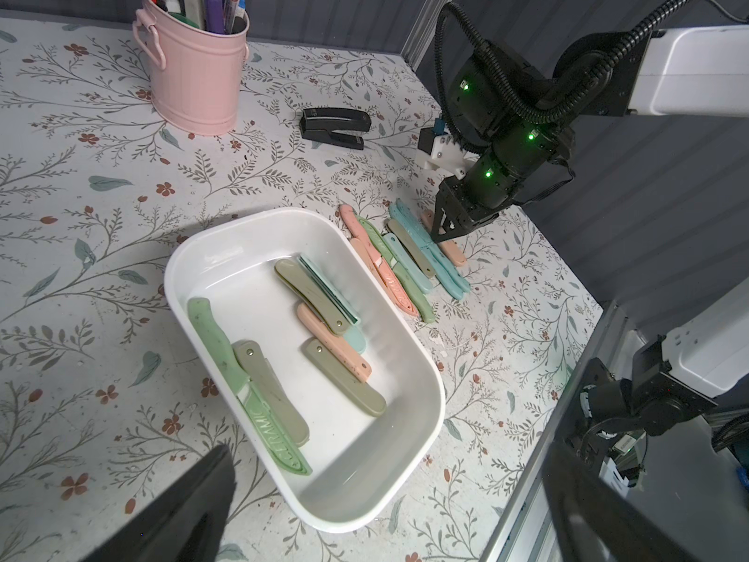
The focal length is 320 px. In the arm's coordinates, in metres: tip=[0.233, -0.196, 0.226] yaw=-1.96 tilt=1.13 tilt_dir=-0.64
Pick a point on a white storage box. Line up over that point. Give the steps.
White storage box: pixel (238, 272)
Where the gripper would land: (282, 487)
Error right in the picture ≈ -0.064 m
Error up in the picture ≈ 0.179 m
Picture right, in the arm's axes = (cos(yaw), sin(yaw)) = (cos(-1.96), sin(-1.96)) = (-0.379, -0.925)
Picture up, in the arm's axes = (-sin(yaw), cos(yaw)) = (0.925, -0.379)
Move = error right × picture right + error up × picture up = -0.064 × (-0.379, -0.925) + 0.179 × (0.925, -0.379) = (0.190, -0.009) m
Goal = tip + move = (0.233, -0.196) + (0.190, -0.009) = (0.423, -0.205) m
Length of the move = √(0.190² + (-0.009)²) = 0.190 m
Lined up to begin with (within 0.02 m)? 0.190 ≥ 0.02, so no
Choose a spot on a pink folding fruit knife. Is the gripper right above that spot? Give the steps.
Pink folding fruit knife: pixel (453, 253)
Where the gripper would land: (282, 487)
Error right in the picture ≈ 0.219 m
Error up in the picture ≈ 0.297 m
Picture right, in the arm's axes = (cos(yaw), sin(yaw)) = (cos(-1.96), sin(-1.96)) = (-0.379, -0.925)
Picture up, in the arm's axes = (-sin(yaw), cos(yaw)) = (0.925, -0.379)
Move = error right × picture right + error up × picture up = 0.219 × (-0.379, -0.925) + 0.297 × (0.925, -0.379) = (0.192, -0.315) m
Goal = tip + move = (0.233, -0.196) + (0.192, -0.315) = (0.425, -0.511) m
Length of the move = √(0.192² + (-0.315)²) = 0.369 m
Lined up (within 0.02 m)? 0.369 ≥ 0.02, so no
